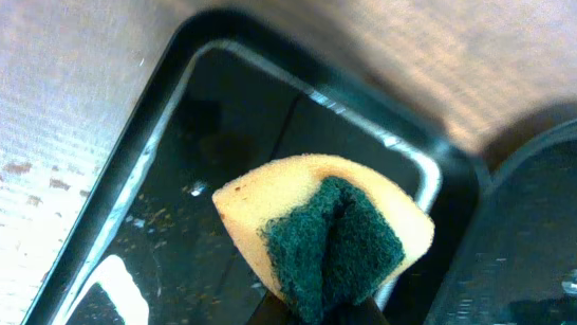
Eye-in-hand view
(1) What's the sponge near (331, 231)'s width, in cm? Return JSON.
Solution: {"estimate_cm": 3.7}
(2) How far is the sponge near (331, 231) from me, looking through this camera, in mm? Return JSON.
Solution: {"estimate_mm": 77}
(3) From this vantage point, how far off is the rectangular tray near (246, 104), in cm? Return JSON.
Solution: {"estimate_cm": 18.9}
